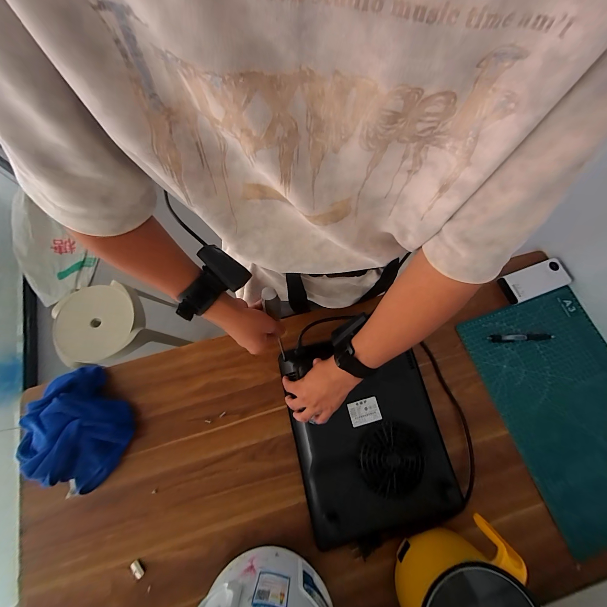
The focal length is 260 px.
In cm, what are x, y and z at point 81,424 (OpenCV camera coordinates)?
(-39.9, 21.8, 47.5)

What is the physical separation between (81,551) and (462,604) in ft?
2.11

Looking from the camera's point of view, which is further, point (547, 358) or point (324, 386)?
point (547, 358)

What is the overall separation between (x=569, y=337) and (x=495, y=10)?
2.337 ft

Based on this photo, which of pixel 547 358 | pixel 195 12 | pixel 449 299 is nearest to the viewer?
pixel 195 12

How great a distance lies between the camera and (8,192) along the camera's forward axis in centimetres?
131.8

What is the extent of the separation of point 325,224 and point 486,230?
13.3 centimetres

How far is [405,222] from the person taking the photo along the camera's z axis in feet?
0.88

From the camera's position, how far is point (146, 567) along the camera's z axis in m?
0.46

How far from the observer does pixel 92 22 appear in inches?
5.73

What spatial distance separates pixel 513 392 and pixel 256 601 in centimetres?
56.8

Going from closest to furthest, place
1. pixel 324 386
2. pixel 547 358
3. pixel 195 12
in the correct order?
pixel 195 12, pixel 324 386, pixel 547 358

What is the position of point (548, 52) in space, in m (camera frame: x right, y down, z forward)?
(0.133, -0.136, 0.143)

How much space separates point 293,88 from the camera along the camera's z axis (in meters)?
0.17

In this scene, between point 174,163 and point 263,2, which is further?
point 174,163

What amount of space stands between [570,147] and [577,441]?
2.101 ft

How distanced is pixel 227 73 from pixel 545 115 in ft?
0.62

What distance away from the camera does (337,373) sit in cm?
36.5

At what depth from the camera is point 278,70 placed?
160mm

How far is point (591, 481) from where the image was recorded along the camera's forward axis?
0.50 m

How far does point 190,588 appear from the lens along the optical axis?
1.470 feet

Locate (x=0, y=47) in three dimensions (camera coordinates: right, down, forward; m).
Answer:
(-0.172, -0.146, 0.150)

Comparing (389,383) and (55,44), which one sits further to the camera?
(389,383)
